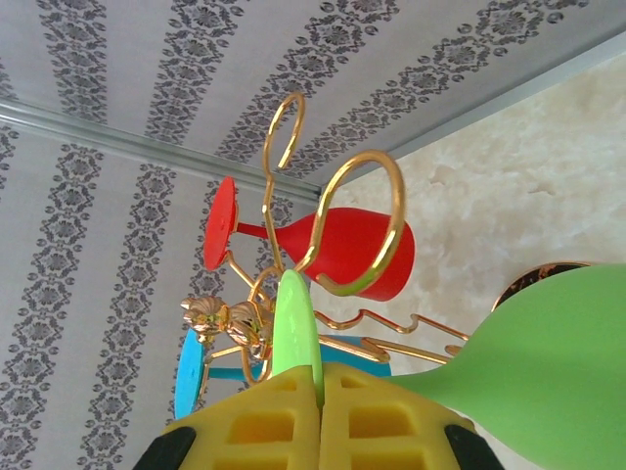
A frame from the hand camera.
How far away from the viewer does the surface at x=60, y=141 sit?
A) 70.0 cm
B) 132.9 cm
A) 70.0 cm
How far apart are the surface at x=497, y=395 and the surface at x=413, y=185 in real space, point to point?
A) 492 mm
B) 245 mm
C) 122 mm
A) 492 mm
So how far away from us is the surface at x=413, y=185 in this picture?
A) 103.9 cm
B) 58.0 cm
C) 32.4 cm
B) 58.0 cm
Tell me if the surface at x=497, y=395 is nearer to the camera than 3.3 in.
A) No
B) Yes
A) No
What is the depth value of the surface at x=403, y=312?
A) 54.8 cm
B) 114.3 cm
A) 54.8 cm
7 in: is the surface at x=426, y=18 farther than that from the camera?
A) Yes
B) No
A) Yes
